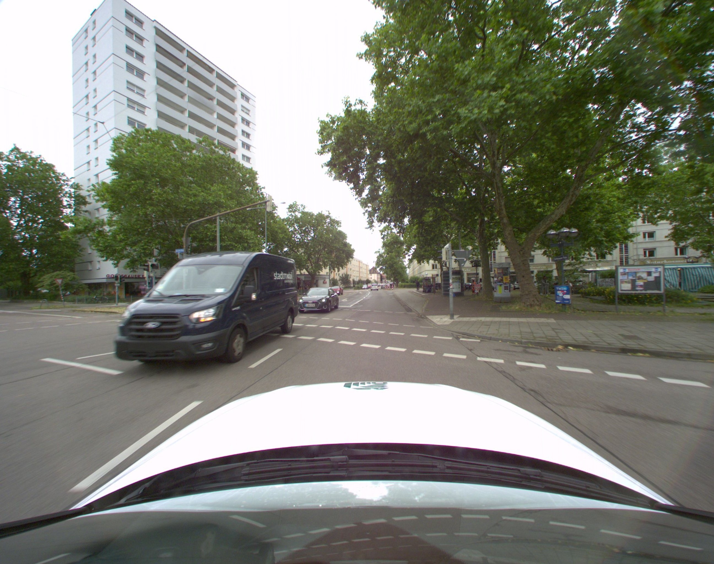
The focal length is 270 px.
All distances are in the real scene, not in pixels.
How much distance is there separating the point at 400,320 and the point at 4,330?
687 inches

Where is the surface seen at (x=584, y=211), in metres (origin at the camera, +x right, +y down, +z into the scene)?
(16.69, -5.11, 19.99)

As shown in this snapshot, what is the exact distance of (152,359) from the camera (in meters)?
5.19

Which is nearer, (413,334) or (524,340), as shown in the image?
(524,340)

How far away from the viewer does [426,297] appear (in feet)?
104

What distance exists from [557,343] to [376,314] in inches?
356

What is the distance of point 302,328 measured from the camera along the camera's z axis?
32.7 ft

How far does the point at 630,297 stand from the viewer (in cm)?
1367

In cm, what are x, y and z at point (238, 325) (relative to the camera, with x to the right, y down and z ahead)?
(-249, 90, 539)

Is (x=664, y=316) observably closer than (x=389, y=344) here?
No

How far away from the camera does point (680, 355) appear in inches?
225

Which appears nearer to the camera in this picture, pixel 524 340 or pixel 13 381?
pixel 13 381

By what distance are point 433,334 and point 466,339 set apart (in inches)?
46.5

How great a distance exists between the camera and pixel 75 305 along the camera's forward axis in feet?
103

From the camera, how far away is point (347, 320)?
12.0 metres

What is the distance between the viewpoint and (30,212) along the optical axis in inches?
1451

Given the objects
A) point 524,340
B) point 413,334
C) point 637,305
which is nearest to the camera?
point 524,340

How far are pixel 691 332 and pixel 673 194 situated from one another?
123 feet

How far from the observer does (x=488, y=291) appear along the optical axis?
22.3 m

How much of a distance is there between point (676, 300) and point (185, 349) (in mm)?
20053

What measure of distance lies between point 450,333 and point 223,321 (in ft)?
22.4

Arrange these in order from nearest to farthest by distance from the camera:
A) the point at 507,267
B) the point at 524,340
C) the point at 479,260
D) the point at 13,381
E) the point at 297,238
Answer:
the point at 13,381 < the point at 524,340 < the point at 507,267 < the point at 479,260 < the point at 297,238

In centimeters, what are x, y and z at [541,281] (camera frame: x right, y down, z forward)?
(1799, 10, 2684)
